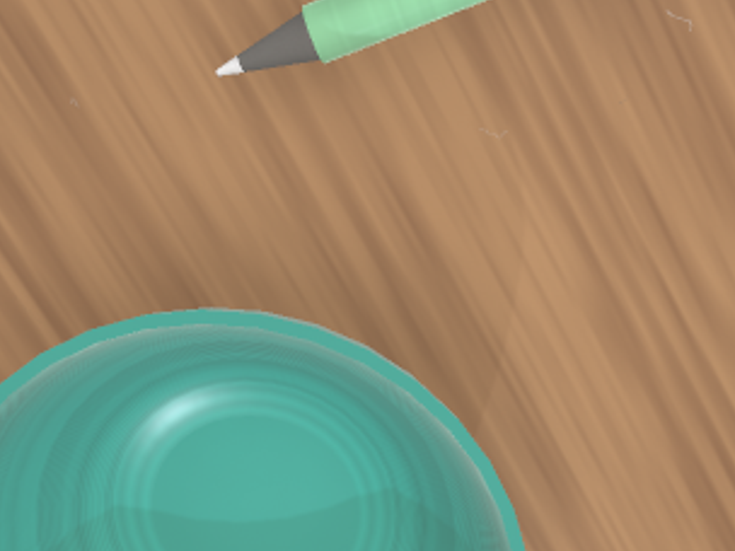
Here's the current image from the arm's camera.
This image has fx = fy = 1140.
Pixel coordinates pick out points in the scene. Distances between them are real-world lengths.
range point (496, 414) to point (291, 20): 10.8 centimeters
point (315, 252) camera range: 28.1 centimeters
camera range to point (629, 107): 26.8 centimeters
